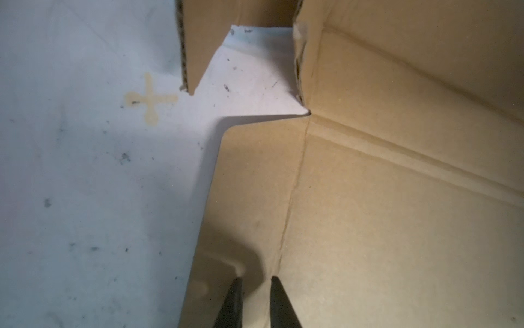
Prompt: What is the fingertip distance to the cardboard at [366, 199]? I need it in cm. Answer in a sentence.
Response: The gap from the gripper tips to the cardboard at [366, 199] is around 8.7 cm.

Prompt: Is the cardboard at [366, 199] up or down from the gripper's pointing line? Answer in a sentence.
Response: For pointing at the cardboard at [366, 199], the required vertical shift in the end effector's frame is up.

